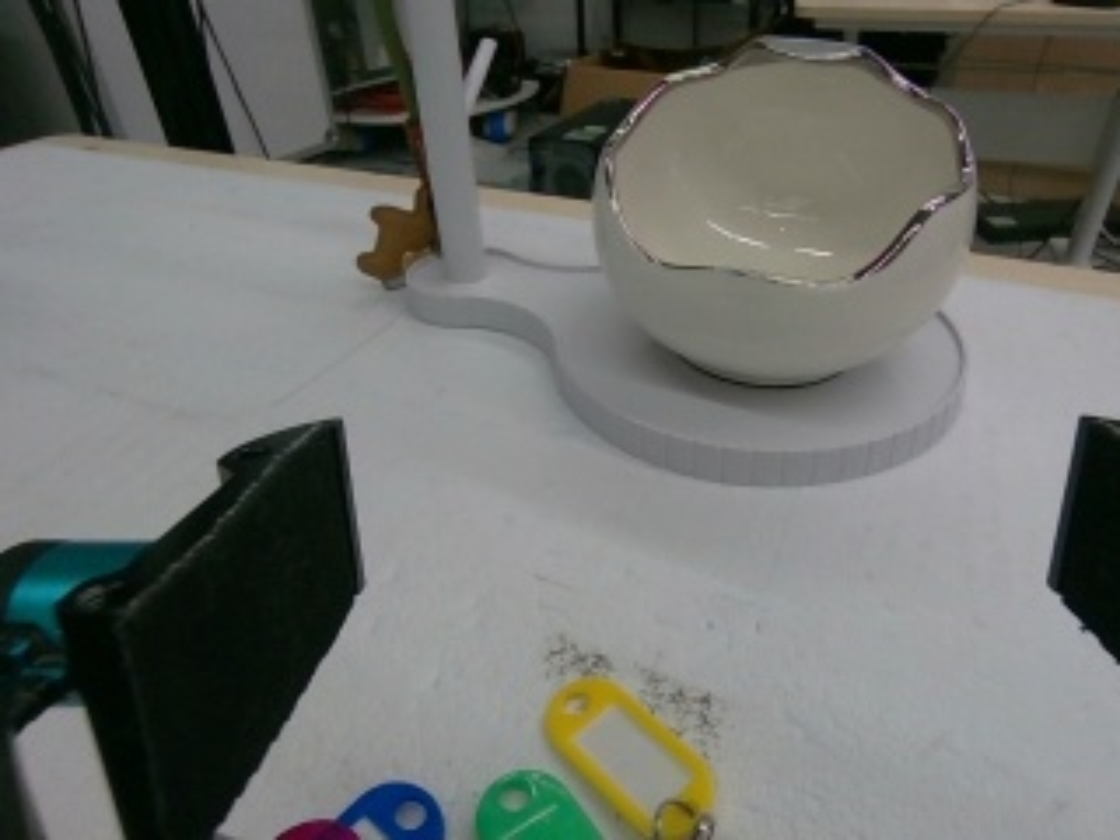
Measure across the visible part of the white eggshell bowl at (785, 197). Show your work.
True span: about 12.2 cm
Edges: (596, 211), (971, 211)
Span in the image = 971 - 596 = 375 px
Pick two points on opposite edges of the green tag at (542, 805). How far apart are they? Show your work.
True span: about 2.1 cm
Edges: (481, 805), (579, 805)
Span in the image = 579 - 481 = 98 px
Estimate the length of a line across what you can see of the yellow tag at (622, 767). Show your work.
True span: about 2.1 cm
Edges: (599, 791), (663, 727)
Span in the image = sqrt((663 - 599)^2 + (791 - 727)^2) = 91 px
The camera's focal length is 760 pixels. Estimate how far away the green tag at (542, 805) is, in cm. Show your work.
Distance = focal length * true span / span in the image = 760 * 2.1 / 98 = 16.3 cm
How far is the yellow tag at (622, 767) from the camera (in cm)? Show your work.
Distance = focal length * true span / span in the image = 760 * 2.1 / 91 = 17.5 cm
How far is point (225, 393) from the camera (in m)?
0.31
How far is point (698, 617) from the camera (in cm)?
21.5
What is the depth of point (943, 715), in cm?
18.8
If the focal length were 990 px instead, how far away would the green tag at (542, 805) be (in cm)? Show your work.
Distance = focal length * true span / span in the image = 990 * 2.1 / 98 = 21.2 cm
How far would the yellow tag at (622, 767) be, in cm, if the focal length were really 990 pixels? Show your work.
Distance = focal length * true span / span in the image = 990 * 2.1 / 91 = 22.8 cm
